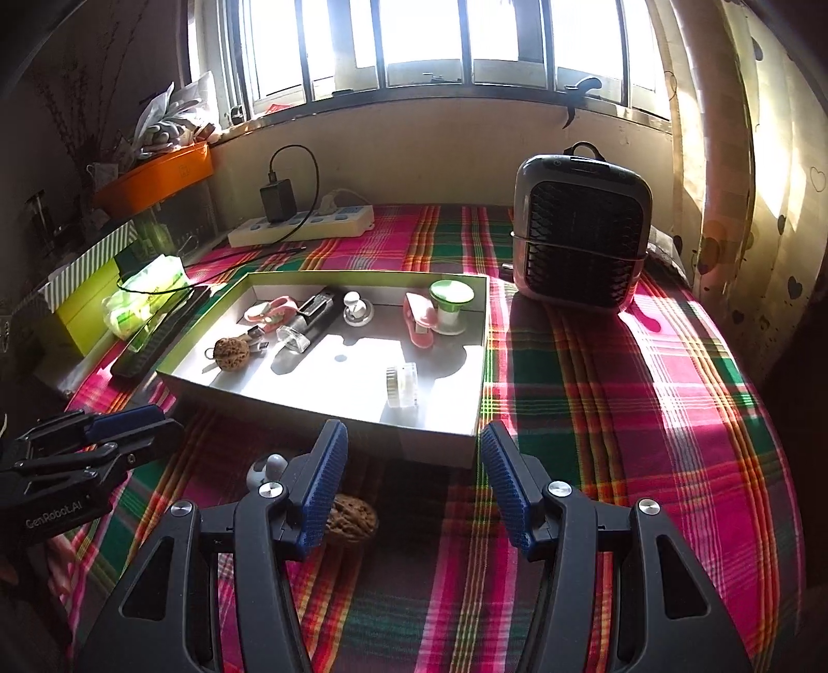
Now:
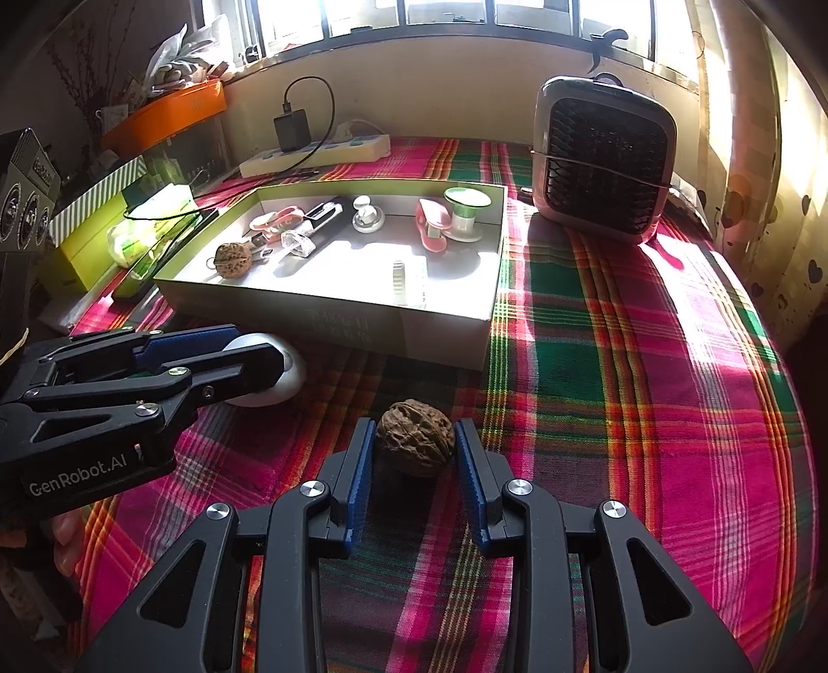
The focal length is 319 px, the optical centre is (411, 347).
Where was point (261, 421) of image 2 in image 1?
hidden
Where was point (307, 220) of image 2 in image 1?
[300, 316]
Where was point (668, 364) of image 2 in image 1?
[642, 438]
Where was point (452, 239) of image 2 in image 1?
[438, 333]
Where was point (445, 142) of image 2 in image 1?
[426, 209]
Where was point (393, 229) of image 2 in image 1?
[382, 321]
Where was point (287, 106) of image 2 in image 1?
[273, 176]
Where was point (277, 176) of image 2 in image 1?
[265, 250]
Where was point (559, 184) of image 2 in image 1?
[538, 266]
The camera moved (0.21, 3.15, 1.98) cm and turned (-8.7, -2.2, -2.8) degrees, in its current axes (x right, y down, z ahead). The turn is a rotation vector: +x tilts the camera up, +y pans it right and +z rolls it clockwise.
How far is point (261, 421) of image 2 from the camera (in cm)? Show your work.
In image 1: hidden, so can't triangulate
Depth ≈ 14.3 cm
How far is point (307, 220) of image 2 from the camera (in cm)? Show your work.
In image 1: (300, 316)
Lens distortion: too large to triangulate
Depth ≈ 22.4 cm
